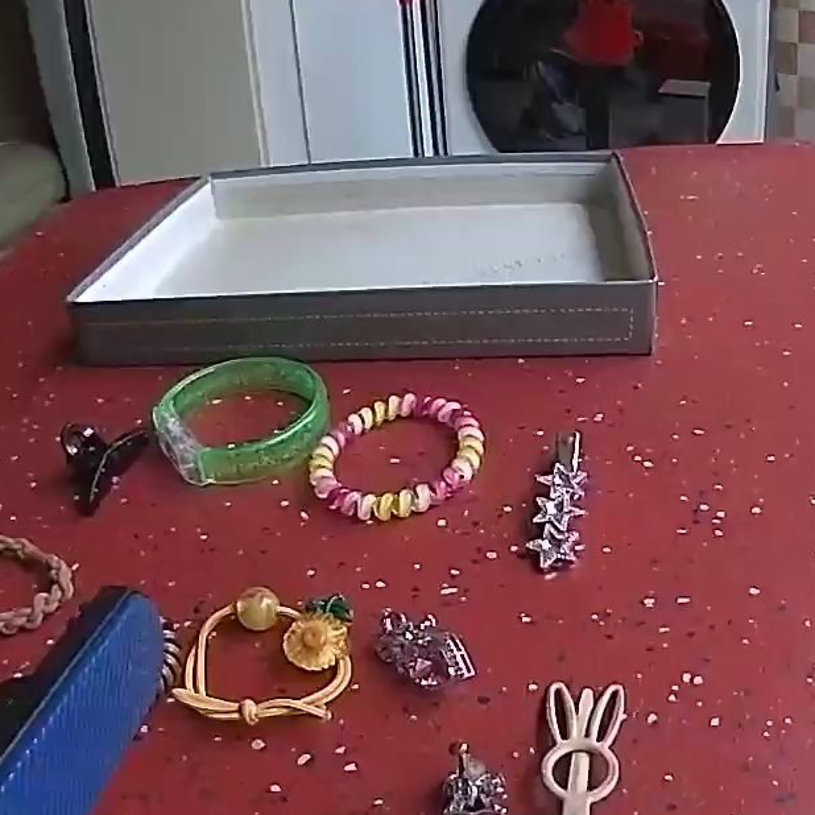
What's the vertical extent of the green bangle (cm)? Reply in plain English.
It stands 1.6 centimetres high.
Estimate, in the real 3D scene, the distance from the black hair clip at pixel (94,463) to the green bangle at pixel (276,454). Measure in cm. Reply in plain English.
Just about 7.4 centimetres.
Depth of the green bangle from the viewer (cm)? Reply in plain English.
Approximately 29.6 centimetres.
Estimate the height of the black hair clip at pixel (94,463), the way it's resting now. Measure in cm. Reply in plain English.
It's 2.2 centimetres tall.
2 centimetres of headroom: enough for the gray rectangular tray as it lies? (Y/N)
N.
